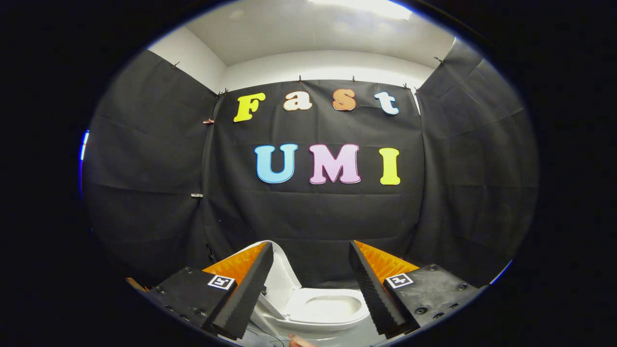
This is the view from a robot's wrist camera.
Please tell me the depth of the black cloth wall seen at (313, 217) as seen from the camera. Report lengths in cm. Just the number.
100
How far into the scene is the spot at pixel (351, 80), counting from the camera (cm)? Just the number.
136
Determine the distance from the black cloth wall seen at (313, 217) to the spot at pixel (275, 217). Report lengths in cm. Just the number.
25
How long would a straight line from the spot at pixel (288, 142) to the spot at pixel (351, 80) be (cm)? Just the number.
112
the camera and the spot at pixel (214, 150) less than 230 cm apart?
yes
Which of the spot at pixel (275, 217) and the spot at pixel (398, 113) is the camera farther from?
spot at pixel (398, 113)
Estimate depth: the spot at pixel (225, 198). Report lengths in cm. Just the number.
105
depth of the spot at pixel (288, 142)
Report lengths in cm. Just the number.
114
